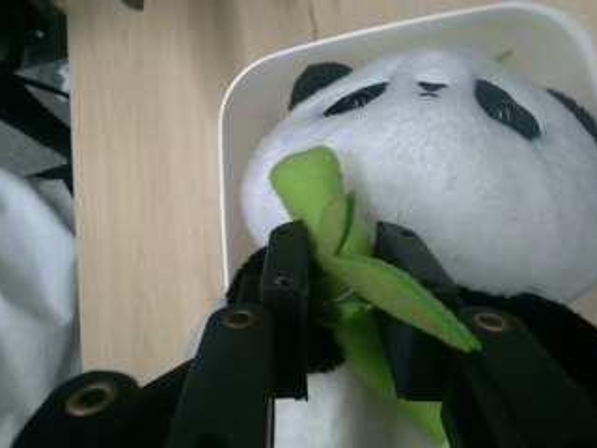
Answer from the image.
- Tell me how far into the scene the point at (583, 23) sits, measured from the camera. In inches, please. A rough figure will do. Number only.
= 13
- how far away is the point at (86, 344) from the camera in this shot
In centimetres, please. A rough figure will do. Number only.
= 38
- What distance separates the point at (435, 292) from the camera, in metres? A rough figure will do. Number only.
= 0.07
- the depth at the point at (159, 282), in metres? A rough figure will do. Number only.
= 0.37
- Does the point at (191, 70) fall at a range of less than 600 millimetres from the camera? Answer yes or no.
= yes
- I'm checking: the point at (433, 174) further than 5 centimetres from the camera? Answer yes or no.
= yes
